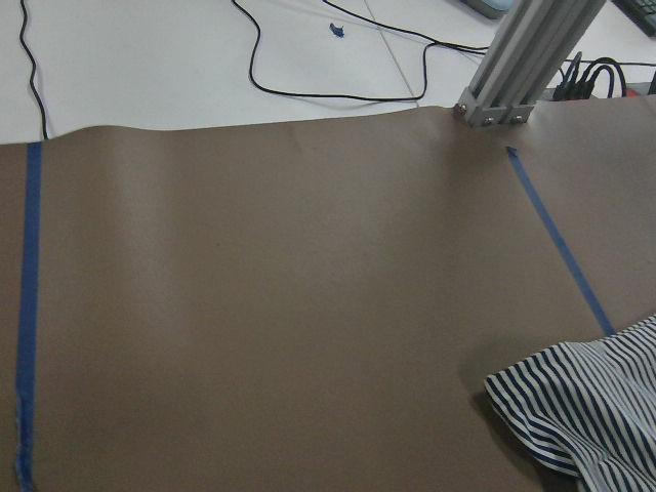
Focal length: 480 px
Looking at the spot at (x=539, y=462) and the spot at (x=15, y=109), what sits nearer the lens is the spot at (x=539, y=462).
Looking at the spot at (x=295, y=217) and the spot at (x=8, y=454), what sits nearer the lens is the spot at (x=8, y=454).
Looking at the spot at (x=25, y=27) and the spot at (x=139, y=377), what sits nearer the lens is the spot at (x=139, y=377).
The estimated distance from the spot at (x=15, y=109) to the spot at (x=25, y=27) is 14.1cm.
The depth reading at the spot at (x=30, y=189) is 34.3cm.
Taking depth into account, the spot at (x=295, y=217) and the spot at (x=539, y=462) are 23.6cm apart.
